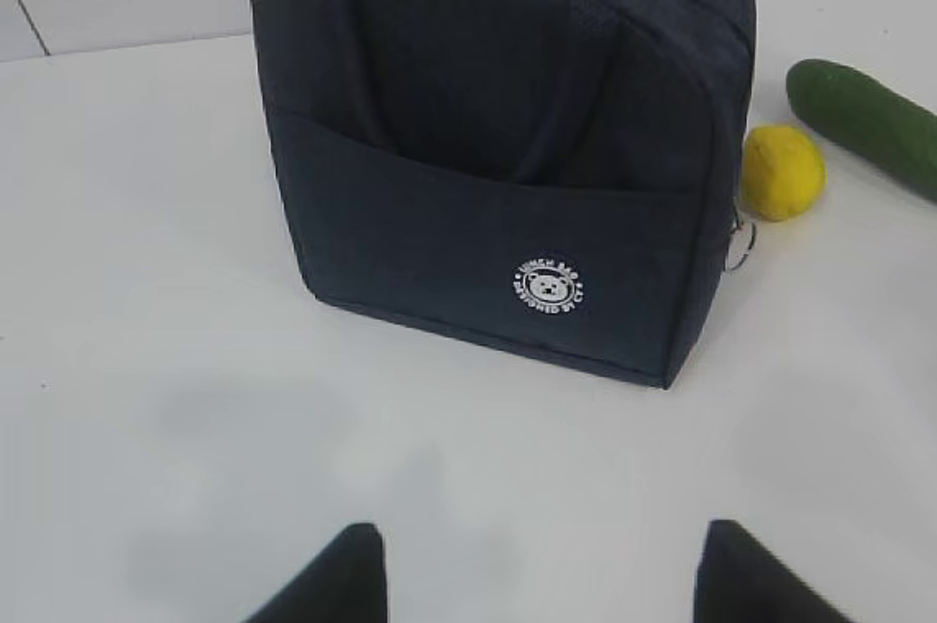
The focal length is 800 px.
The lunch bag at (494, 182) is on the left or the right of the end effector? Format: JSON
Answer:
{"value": "left"}
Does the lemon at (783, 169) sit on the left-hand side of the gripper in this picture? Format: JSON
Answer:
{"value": false}
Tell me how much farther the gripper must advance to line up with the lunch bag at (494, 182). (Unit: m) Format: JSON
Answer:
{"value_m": 0.257}
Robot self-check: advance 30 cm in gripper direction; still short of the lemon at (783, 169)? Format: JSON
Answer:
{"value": true}
